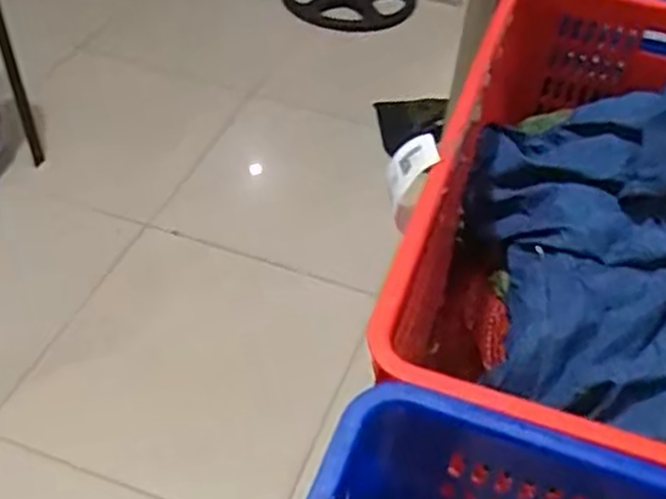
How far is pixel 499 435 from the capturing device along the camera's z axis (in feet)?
1.426

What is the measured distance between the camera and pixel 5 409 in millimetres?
1821

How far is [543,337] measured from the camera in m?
0.614

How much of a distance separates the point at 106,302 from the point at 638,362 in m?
1.566

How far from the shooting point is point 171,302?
6.271 ft

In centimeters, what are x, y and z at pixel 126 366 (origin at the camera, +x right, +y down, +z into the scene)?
(-52.8, 30.2, 190.0)

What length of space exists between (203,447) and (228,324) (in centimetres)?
34.1

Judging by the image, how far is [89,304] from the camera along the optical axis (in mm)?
1926

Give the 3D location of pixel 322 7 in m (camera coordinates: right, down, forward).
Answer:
(-0.037, -0.867, 2.620)

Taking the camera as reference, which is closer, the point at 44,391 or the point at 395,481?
the point at 395,481

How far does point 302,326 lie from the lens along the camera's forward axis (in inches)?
75.57

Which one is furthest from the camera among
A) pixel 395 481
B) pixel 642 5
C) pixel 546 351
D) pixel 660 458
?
pixel 642 5

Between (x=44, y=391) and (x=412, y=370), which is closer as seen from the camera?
(x=412, y=370)

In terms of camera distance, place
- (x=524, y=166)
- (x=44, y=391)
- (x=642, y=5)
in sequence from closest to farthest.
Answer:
(x=524, y=166) < (x=642, y=5) < (x=44, y=391)

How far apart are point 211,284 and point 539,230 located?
1.313 m

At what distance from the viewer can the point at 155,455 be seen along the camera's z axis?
76.40 inches

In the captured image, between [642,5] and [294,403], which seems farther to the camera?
[294,403]

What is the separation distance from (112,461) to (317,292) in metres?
0.687

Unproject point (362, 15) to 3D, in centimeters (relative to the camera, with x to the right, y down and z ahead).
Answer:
(10.8, -85.1, 264.5)

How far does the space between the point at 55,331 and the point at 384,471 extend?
5.096ft

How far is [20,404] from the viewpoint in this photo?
1.821 meters

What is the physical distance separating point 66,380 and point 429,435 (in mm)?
1576

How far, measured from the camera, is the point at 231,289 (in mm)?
1907
